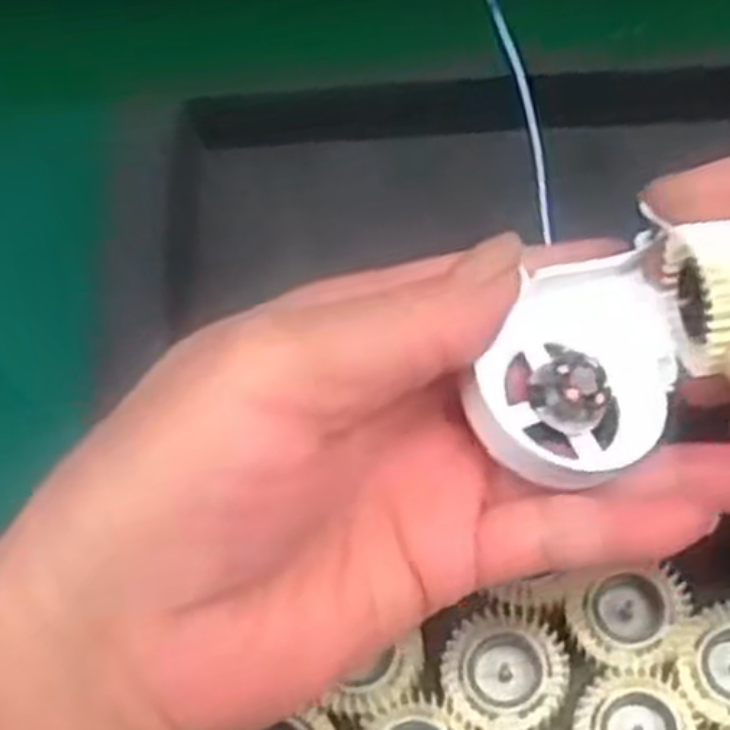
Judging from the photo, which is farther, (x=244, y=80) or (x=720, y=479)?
(x=244, y=80)

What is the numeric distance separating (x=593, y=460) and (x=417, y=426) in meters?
0.039

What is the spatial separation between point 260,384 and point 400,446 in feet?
0.153

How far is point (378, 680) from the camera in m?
0.286

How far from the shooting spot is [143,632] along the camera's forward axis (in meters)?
0.205

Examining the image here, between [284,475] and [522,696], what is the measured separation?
0.368 ft

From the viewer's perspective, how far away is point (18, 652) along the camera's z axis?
0.204 m

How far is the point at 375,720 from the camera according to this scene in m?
0.281

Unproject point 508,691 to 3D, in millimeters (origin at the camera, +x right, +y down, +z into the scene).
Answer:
(36, 82, 283)

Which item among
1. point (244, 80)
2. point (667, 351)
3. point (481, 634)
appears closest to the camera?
point (667, 351)

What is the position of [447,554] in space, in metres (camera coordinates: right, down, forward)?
(0.017, 0.040, 0.239)

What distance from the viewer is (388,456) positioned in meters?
0.241

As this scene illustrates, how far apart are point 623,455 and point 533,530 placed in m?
0.026

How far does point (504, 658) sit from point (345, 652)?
0.256 ft

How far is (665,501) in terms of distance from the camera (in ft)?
0.783

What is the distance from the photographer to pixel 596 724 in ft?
0.910

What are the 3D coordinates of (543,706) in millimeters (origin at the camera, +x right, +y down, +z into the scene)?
(44, 85, 280)

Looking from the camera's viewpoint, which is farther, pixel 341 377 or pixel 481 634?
pixel 481 634

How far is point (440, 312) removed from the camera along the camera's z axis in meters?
0.224

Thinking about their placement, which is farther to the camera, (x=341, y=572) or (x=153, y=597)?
(x=341, y=572)

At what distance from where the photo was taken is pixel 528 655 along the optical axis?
0.942 feet

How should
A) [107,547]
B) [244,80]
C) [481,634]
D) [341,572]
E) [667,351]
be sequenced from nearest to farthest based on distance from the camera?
[107,547]
[341,572]
[667,351]
[481,634]
[244,80]

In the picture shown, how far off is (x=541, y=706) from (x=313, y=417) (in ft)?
0.380
